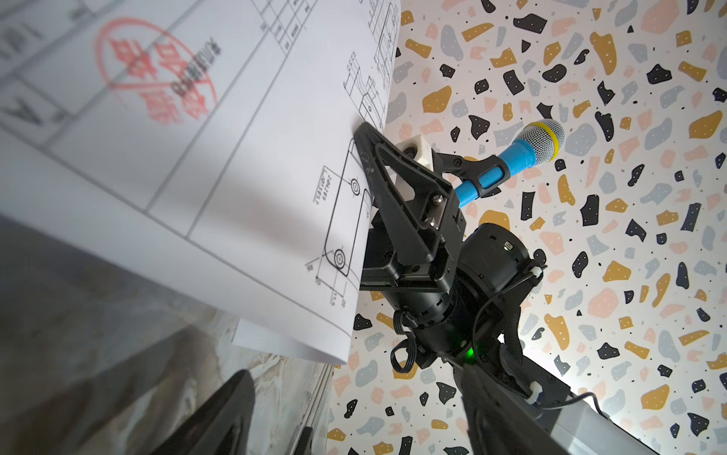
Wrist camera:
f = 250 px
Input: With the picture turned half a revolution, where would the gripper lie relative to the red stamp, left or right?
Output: Left.
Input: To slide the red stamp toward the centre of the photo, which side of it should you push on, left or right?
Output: Left.
